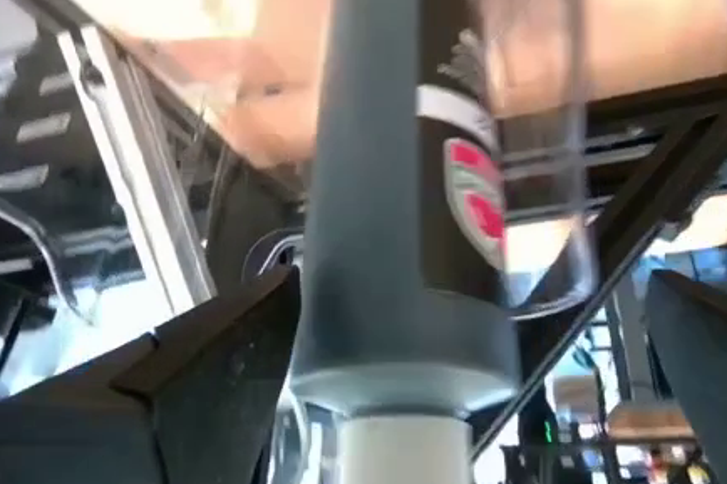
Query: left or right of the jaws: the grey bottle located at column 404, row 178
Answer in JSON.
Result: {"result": "left"}
